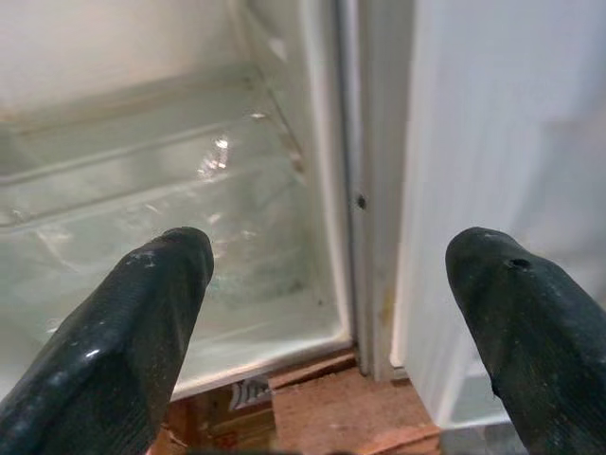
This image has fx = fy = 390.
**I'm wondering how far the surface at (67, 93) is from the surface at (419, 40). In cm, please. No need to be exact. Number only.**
53

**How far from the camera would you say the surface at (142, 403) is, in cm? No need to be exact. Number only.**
6

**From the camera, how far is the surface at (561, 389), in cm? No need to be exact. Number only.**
6

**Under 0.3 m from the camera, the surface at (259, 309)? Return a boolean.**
false

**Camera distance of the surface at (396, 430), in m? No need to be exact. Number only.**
0.47

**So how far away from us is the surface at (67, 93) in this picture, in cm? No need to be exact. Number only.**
54

